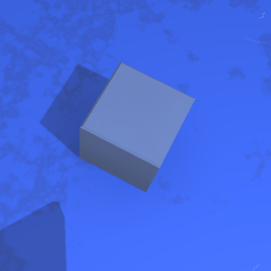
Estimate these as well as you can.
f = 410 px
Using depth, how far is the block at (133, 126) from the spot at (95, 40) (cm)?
They're about 10.2 centimetres apart.

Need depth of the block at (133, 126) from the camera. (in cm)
The camera is 22.2 centimetres from the block at (133, 126).

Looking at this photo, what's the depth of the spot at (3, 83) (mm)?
Roughly 275 millimetres from the viewpoint.

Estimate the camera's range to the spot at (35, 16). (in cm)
About 30.0 centimetres.

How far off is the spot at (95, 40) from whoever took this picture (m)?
That's 0.299 metres.

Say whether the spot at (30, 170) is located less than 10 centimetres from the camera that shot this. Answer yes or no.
No.

